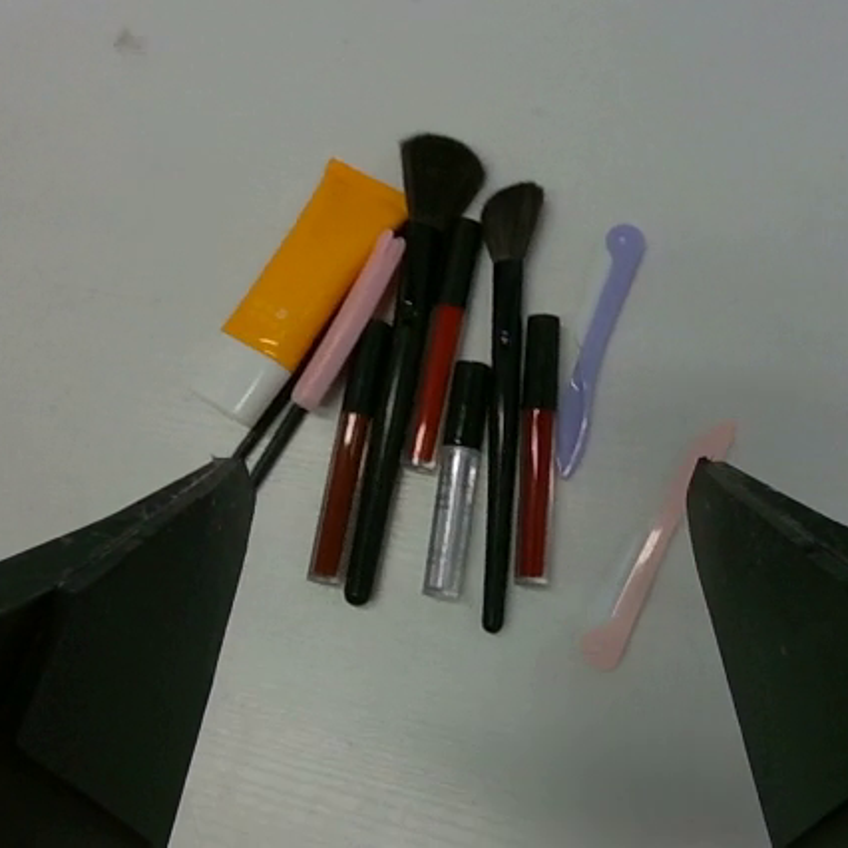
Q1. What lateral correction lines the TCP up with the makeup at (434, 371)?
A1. 0.5 in left

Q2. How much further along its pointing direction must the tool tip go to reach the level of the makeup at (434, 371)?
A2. 4.6 in

